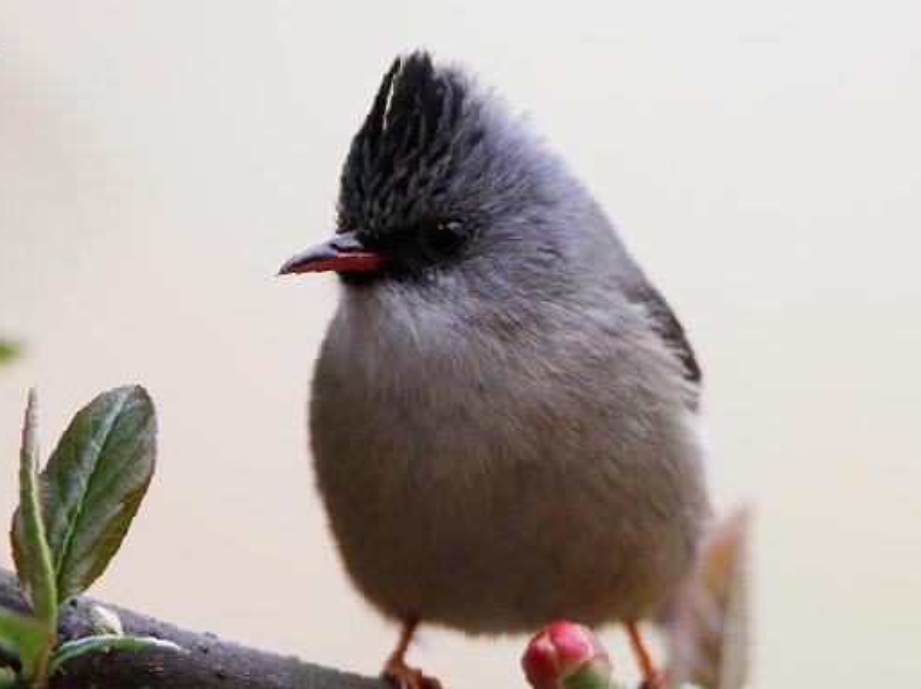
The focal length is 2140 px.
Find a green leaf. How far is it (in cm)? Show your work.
Location: (33, 528)
Edge pixels: (27, 395), (51, 630)
Span in the image = sqrt((51 - 27)^2 + (630 - 395)^2) = 236 px
True span: about 2.7 cm
Depth = focal length * true span / span in the image = 2140 * 2.7 / 236 = 24.5 cm
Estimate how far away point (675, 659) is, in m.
0.339
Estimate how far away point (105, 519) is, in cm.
25.1
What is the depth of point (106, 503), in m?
0.251
